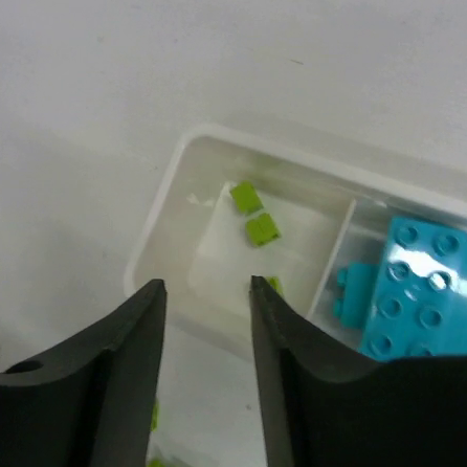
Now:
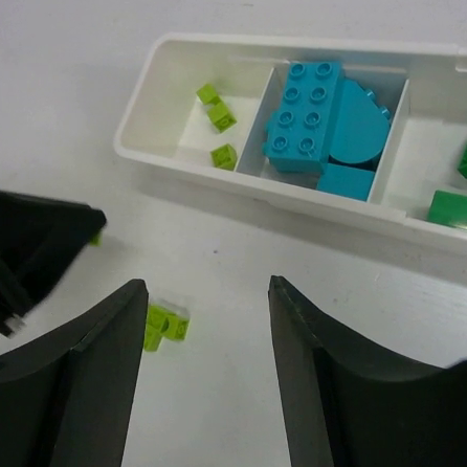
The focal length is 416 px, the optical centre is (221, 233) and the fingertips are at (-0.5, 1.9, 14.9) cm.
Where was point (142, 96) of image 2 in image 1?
[163, 211]
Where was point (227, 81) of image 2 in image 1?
[272, 180]
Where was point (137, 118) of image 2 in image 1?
[154, 240]
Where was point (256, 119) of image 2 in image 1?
[332, 268]
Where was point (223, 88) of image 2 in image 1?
[264, 186]
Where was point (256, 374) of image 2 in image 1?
out of view
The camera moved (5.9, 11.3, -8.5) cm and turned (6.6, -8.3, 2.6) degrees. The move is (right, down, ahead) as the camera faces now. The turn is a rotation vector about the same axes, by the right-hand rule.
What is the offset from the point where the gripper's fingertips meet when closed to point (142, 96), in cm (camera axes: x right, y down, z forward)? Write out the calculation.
Same point in image 1: (163, 211)
Lens distortion: small
Without the rotation = (163, 211) rotated by (-6.6, 8.3, -2.6) degrees = (224, 260)
Shift in y = 260 − 96 = 164 px
Pixels from centre = 260 − 233 = 27 px
Depth = (focal length × move down − pixels from centre × move ahead) ÷ shift = (416 × 11.3 − 27 × (-8.5)) ÷ 164 = (4700.8 − (-229.5)) ÷ 164 = 4930.3 ÷ 164 = 30.1 cm
Right of the camera = (x − centre x) × depth ÷ focal length = (142 − 221) × 30.1 ÷ 416 = -5.7 cm
Down from the camera = (y − centre y) × depth ÷ focal length = (96 − 233) × 30.1 ÷ 416 = -9.9 cm
Offset = (right, down, depth) − fingertips = (-5.7, -9.9, 30.1) − (-0.5, 1.9, 14.9) = (-5.2, -11.8, 15.2) cm
Is that point where the fingertips would close? no
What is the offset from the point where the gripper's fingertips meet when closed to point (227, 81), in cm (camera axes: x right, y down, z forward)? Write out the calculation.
Same point in image 1: (272, 180)
Lens distortion: small
Without the rotation = (272, 180) rotated by (-6.6, 8.3, -2.6) degrees = (333, 224)
Shift in y = 224 − 81 = 143 px
Pixels from centre = 224 − 233 = -9 px
Depth = (focal length × move down − pixels from centre × move ahead) ÷ shift = (416 × 11.3 − (-9) × (-8.5)) ÷ 143 = (4700.8 − 76.5) ÷ 143 = 4624.3 ÷ 143 = 32.3 cm
Right of the camera = (x − centre x) × depth ÷ focal length = (227 − 221) × 32.3 ÷ 416 = 0.5 cm
Down from the camera = (y − centre y) × depth ÷ focal length = (81 − 233) × 32.3 ÷ 416 = -11.8 cm
Offset = (right, down, depth) − fingertips = (0.5, -11.8, 32.3) − (-0.5, 1.9, 14.9) = (1.0, -13.7, 17.4) cm
Is that point where the fingertips would close? no
